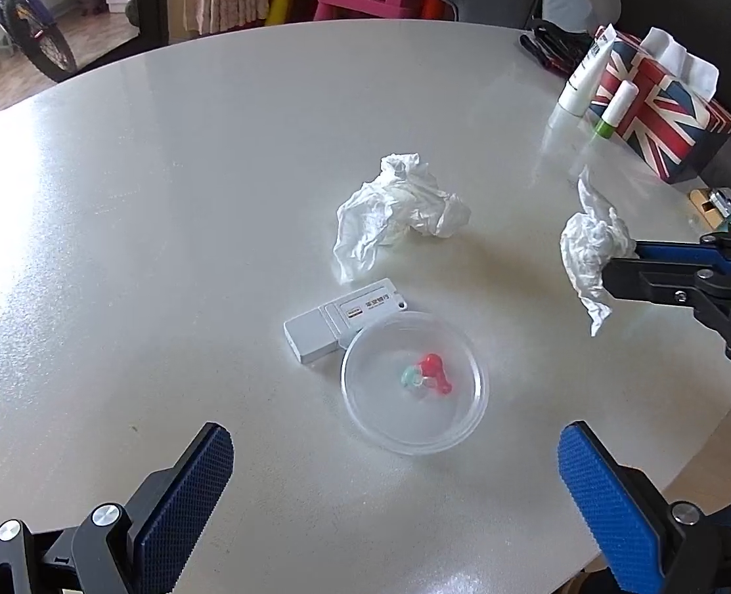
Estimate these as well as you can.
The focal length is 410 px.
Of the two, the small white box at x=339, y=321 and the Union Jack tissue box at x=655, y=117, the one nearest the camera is the small white box.
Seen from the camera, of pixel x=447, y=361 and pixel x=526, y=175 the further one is pixel x=526, y=175.
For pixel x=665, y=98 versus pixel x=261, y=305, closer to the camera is pixel x=261, y=305.
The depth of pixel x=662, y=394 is 193 mm.
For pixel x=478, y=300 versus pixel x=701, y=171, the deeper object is pixel x=701, y=171.
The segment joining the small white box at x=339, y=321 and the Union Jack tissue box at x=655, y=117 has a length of 379 mm.
